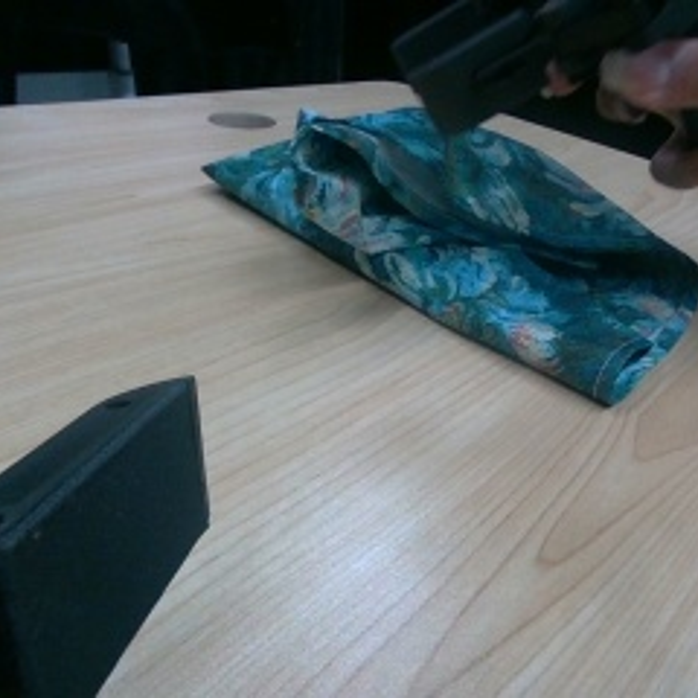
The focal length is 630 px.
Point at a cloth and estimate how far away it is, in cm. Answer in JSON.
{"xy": [455, 216], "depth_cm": 27.8}
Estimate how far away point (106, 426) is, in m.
0.076
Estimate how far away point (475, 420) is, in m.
0.210
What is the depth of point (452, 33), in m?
0.259
